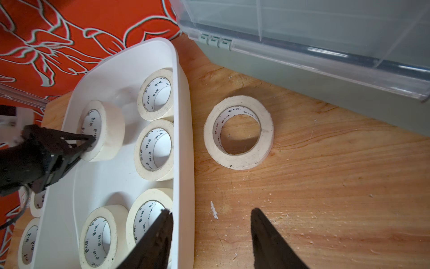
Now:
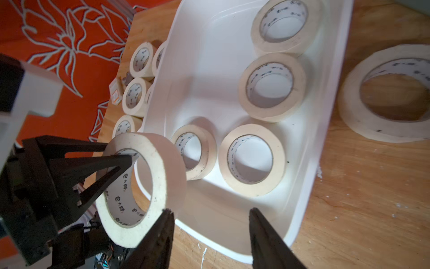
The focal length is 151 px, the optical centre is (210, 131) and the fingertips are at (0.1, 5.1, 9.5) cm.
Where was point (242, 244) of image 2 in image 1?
out of view
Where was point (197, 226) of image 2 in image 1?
out of view
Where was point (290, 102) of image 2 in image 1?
[171, 160]
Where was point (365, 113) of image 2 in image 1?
[220, 154]
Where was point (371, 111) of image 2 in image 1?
[223, 152]
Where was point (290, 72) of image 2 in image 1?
[168, 133]
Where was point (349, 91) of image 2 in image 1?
[207, 139]
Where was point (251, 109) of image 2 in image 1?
[146, 174]
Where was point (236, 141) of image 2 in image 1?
[139, 211]
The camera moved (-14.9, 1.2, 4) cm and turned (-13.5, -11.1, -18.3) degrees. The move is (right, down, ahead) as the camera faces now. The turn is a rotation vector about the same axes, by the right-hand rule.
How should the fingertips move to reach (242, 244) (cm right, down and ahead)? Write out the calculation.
Same point in image 1: out of view, so can't triangulate
Depth ≈ 21.2 cm
Right of the camera ≈ 4.6 cm
Down from the camera ≈ 14.9 cm
From the fingertips = (right, down, depth) − fingertips = (4.6, 14.9, 21.2) − (0.1, 5.1, 9.5) = (4.5, 9.8, 11.7) cm
Would the fingertips close on that exact spot? no
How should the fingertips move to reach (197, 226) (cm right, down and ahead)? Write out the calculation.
Same point in image 1: out of view, so can't triangulate
Depth ≈ 24.5 cm
Right of the camera ≈ -2.1 cm
Down from the camera ≈ 14.5 cm
From the fingertips = (right, down, depth) − fingertips = (-2.1, 14.5, 24.5) − (0.1, 5.1, 9.5) = (-2.2, 9.4, 15.0) cm
Would the fingertips close on that exact spot? no
